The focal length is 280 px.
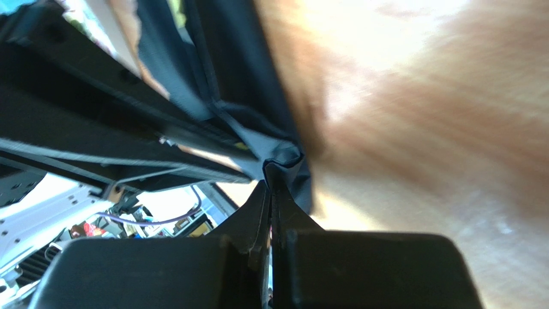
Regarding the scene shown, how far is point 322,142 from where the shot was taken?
114 mm

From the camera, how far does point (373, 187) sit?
0.107 meters

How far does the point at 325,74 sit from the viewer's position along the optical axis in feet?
0.288

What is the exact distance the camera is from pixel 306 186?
0.148 metres

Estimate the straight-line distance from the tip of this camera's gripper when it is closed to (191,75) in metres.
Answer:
0.086

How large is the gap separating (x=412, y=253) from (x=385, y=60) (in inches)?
2.03

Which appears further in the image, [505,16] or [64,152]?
[64,152]

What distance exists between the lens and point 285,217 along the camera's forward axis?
0.092 metres

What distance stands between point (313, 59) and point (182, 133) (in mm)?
96

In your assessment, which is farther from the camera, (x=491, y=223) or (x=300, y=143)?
(x=300, y=143)

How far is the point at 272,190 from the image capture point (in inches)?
4.86

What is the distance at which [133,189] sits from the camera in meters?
0.185

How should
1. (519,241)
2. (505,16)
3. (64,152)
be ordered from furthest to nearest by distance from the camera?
(64,152), (519,241), (505,16)

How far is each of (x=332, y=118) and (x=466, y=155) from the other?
0.142ft

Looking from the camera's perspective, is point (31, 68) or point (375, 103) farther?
point (31, 68)

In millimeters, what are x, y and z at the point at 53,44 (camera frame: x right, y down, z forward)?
(-98, -49, 123)

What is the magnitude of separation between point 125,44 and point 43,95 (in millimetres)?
176

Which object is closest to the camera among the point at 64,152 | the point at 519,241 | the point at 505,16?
the point at 505,16

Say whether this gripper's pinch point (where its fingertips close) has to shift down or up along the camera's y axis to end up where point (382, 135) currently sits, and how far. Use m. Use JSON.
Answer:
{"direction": "up", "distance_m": 0.023}

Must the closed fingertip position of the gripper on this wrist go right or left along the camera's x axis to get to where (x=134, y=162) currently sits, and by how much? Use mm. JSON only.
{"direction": "left", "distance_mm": 70}

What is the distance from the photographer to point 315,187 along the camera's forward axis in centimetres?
14.8

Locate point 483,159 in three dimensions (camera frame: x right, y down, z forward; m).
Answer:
(0.050, 0.002, 0.065)

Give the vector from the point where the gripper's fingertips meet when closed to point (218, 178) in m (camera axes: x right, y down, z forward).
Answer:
(-0.031, -0.002, 0.017)

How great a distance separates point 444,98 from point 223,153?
0.125 m

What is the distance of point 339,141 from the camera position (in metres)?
0.105

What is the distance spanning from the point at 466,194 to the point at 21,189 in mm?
319

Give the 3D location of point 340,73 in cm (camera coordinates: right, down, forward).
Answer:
(2.1, -2.4, 8.3)
